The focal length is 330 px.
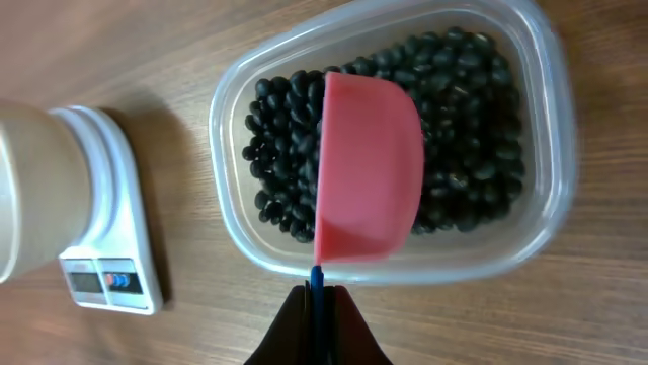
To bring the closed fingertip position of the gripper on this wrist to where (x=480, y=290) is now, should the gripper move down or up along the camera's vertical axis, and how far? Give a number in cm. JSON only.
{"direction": "down", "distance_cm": 3.0}

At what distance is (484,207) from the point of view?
14.7 centimetres

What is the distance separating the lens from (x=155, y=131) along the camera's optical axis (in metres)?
0.317

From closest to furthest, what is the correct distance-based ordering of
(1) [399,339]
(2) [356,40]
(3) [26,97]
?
1. (2) [356,40]
2. (1) [399,339]
3. (3) [26,97]

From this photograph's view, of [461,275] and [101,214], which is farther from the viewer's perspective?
[101,214]

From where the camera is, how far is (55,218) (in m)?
0.269

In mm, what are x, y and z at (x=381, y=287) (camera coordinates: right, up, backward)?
(41, -72, -224)

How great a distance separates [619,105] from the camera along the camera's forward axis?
0.512ft

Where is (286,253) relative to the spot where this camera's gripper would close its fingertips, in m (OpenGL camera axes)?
(-0.018, -0.004, -0.081)

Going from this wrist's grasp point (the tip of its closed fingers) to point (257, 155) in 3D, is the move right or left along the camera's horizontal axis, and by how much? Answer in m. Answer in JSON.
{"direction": "left", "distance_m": 0.037}

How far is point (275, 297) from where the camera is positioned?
0.882 feet

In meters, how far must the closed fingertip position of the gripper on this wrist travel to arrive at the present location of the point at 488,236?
0.084

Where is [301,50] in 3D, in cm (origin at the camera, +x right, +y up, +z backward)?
(-0.9, 6.3, -15.8)

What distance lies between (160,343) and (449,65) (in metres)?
0.382

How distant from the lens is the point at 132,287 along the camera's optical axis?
32.7 cm

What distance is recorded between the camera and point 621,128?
157mm

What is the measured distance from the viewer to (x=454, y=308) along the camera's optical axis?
203 mm

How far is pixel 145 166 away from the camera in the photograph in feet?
1.082

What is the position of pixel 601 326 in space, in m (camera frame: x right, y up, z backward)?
(0.146, -0.075, -0.169)

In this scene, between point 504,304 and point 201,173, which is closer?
point 504,304

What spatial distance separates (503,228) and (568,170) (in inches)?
1.34

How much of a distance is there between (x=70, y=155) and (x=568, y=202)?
1.147ft

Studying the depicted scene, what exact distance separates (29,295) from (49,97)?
1.005 feet

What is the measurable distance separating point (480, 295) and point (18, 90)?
1.947 ft

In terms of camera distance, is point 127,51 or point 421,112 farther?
point 127,51

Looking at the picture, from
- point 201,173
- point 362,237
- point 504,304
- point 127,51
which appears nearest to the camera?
point 362,237

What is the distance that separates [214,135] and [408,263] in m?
0.121
